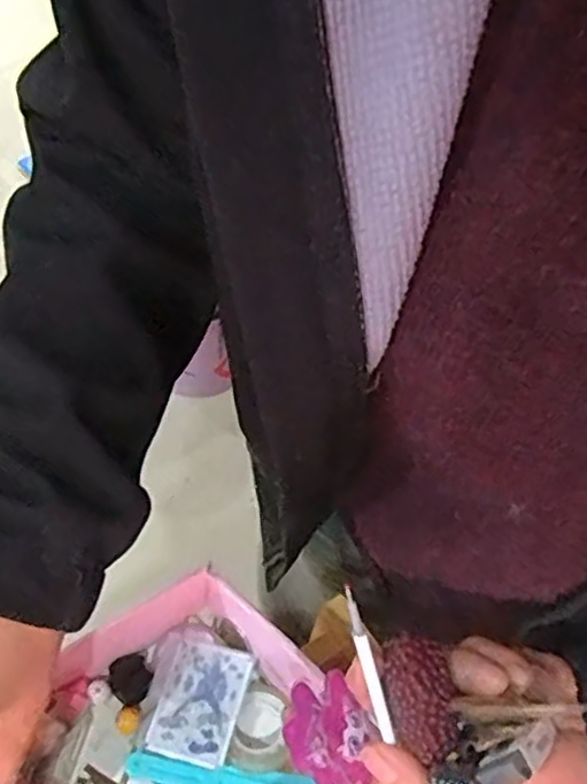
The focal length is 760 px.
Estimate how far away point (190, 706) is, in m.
0.394
